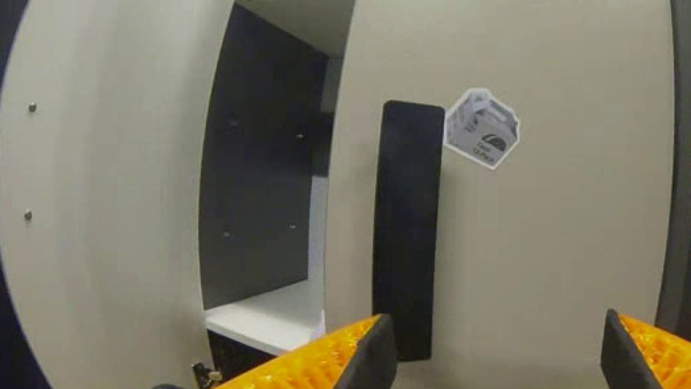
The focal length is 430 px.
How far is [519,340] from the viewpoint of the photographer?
27.3 centimetres

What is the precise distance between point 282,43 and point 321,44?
0.078 m

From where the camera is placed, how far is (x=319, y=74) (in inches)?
28.08

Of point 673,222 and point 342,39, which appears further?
point 342,39

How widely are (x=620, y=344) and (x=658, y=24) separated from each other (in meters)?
0.283

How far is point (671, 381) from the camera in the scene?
8.1 centimetres

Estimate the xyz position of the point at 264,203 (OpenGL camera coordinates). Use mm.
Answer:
(-124, -17, -638)

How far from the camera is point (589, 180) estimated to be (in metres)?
0.252

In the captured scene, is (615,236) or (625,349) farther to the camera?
(615,236)

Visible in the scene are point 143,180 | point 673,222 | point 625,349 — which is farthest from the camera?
point 143,180

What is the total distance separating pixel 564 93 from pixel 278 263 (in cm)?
54.1

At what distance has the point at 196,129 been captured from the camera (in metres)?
0.491

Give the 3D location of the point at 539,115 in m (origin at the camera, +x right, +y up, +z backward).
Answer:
(0.128, 0.059, -0.256)

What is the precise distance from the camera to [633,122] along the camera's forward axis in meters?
0.243

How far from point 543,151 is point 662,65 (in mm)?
128

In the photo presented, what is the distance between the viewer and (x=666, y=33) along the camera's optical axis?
0.233 meters

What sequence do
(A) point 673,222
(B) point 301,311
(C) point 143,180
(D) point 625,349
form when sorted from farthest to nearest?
(B) point 301,311 > (C) point 143,180 > (A) point 673,222 > (D) point 625,349

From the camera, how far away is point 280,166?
0.663 metres

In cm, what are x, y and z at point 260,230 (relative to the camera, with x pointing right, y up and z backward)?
(-13.1, -6.3, -63.5)

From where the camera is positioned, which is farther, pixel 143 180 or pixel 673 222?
pixel 143 180

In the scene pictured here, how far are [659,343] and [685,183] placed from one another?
0.219m

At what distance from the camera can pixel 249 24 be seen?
537mm

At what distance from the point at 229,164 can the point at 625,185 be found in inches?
18.64
